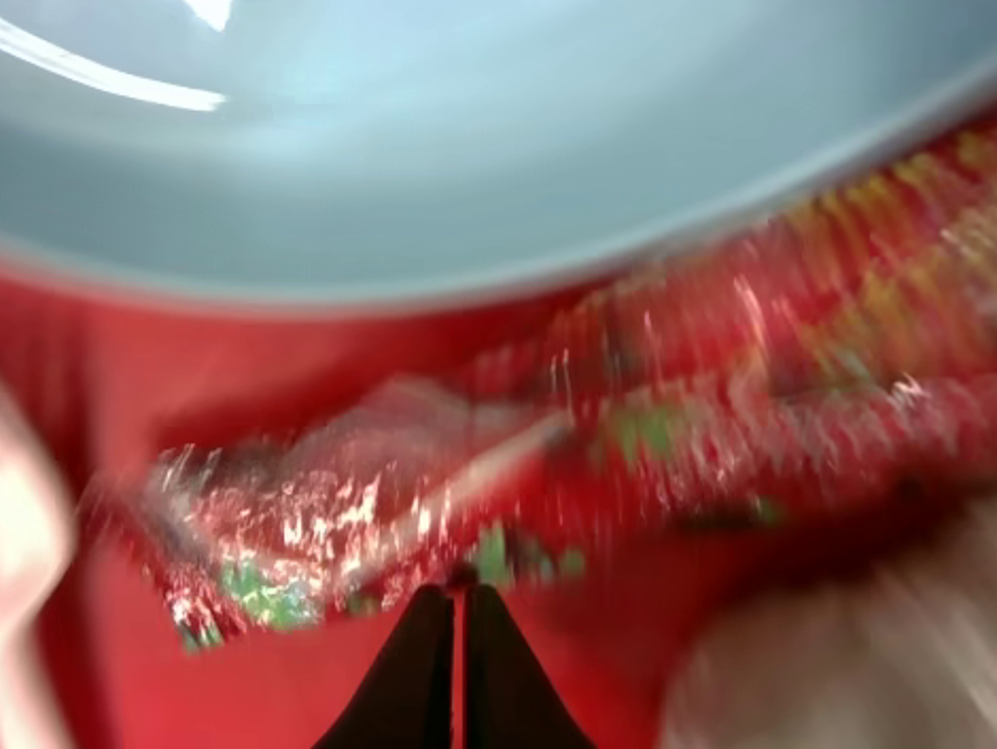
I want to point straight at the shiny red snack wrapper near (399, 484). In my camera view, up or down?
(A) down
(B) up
B

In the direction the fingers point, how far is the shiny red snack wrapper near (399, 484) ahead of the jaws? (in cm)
0.6 centimeters

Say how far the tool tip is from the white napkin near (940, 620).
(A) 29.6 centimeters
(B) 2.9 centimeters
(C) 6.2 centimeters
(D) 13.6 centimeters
C

